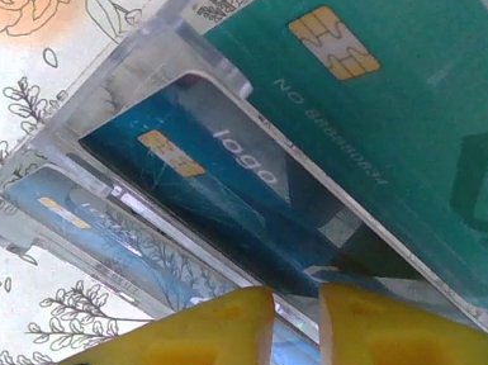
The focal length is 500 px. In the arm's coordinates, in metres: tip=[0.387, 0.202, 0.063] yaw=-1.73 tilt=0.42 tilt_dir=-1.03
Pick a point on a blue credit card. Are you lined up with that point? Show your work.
Blue credit card: at (184, 145)
Going straight down, the gripper lands at: (285, 294)
Error right in the image ≈ -0.020 m
Error up in the image ≈ 0.034 m
Image right, in the arm's axes = (cos(yaw), sin(yaw)) = (cos(-1.73), sin(-1.73)) = (-0.159, -0.987)
Image up, in the arm's axes = (-sin(yaw), cos(yaw)) = (0.987, -0.159)
Move = error right * image right + error up * image up = -0.020 * (-0.159, -0.987) + 0.034 * (0.987, -0.159) = (0.037, 0.014) m
Goal = tip + move = (0.387, 0.202) + (0.037, 0.014) = (0.424, 0.216) m
Distance to move = sqrt(0.037^2 + 0.014^2) = 0.040 m
Lined up (within 0.02 m)? 0.040 >= 0.02, so no
